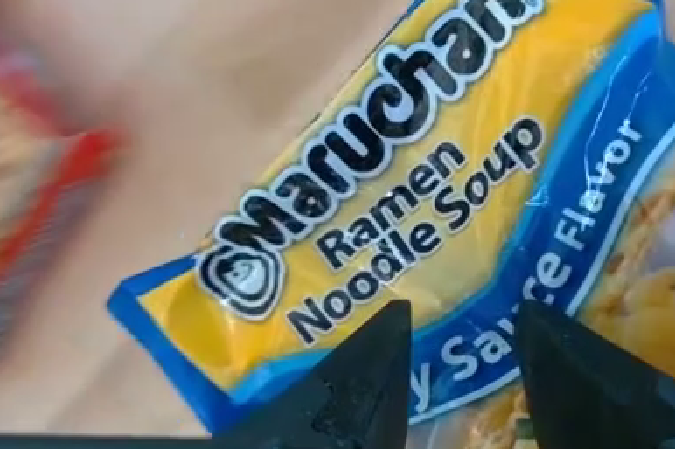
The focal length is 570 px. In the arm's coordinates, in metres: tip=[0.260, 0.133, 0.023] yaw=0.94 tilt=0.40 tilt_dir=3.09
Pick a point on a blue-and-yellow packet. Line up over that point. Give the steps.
Blue-and-yellow packet: pixel (425, 165)
Going straight down, the gripper lands at: (468, 316)
Gap right in the picture: about -0.007 m
Gap up in the picture: about 0.030 m
Picture right, in the arm's axes = (cos(yaw), sin(yaw)) = (cos(0.94), sin(0.94)) = (0.590, 0.808)
Picture up, in the arm's axes = (-sin(yaw), cos(yaw)) = (-0.808, 0.590)
Move = gap right * picture right + gap up * picture up = -0.007 * (0.590, 0.808) + 0.030 * (-0.808, 0.590) = (-0.028, 0.012) m
Goal = tip + move = (0.260, 0.133) + (-0.028, 0.012) = (0.232, 0.145) m
Length of the move = sqrt((-0.028)^2 + 0.012^2) = 0.030 m
Lined up before moving (within 0.02 m)? 0.030 >= 0.02, so no
